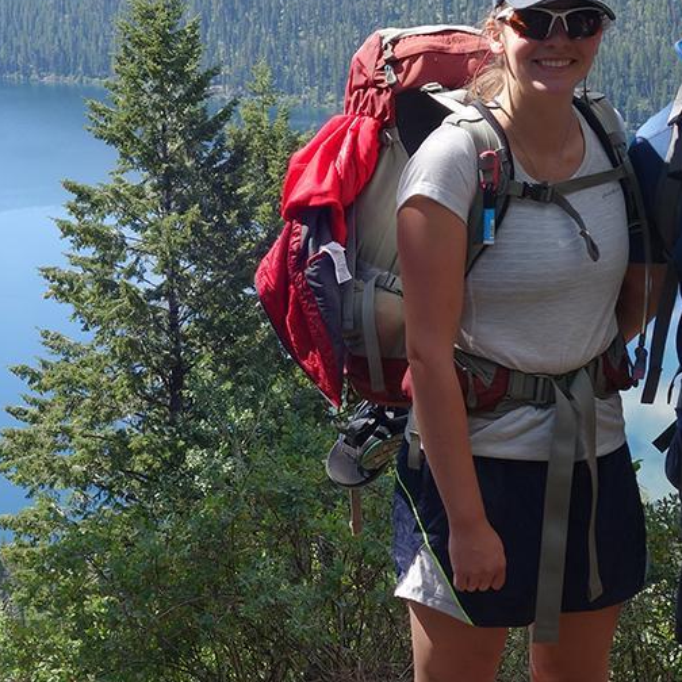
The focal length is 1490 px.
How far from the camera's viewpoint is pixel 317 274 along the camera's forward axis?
2578 millimetres

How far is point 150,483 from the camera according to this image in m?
22.6

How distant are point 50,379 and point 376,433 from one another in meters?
26.5

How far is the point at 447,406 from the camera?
244 cm

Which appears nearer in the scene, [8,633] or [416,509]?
[416,509]

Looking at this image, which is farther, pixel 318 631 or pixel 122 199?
pixel 122 199

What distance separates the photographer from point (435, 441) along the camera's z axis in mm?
2472

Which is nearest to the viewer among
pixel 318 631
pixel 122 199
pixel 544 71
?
pixel 544 71

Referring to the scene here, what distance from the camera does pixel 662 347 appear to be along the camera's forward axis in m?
2.50

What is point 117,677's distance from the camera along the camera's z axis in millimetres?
5412

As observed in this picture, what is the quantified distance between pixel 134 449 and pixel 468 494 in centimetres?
2363

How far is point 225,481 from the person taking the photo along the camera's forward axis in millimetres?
5655

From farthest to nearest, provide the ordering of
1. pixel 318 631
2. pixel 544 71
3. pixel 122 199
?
pixel 122 199 → pixel 318 631 → pixel 544 71

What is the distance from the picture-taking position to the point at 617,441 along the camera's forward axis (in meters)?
2.62

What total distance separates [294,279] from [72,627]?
130 inches

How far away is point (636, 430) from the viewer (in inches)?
2554

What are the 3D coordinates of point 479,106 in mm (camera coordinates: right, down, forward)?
(239, -404, 2553)

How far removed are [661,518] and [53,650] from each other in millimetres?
2435

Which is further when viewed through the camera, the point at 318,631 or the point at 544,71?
the point at 318,631

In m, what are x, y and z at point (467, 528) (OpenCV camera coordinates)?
(0.21, 0.31, 2.49)

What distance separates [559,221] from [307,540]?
308 cm

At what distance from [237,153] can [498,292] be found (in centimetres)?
2916

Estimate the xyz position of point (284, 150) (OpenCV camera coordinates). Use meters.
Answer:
(-1.21, -4.11, 32.22)
